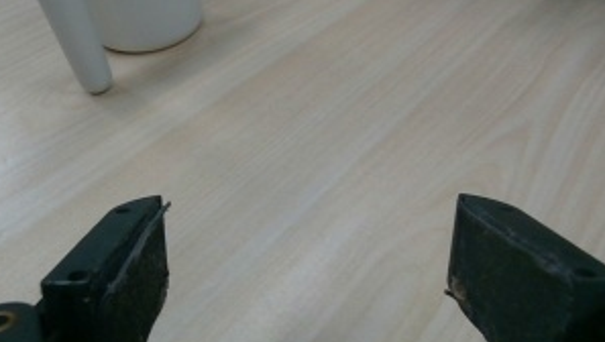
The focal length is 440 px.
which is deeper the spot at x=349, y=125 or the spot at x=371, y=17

The spot at x=371, y=17

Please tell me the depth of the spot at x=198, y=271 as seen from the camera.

6.2 in

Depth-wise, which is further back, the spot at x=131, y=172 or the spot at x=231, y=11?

The spot at x=231, y=11

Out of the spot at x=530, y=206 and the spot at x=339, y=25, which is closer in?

The spot at x=530, y=206

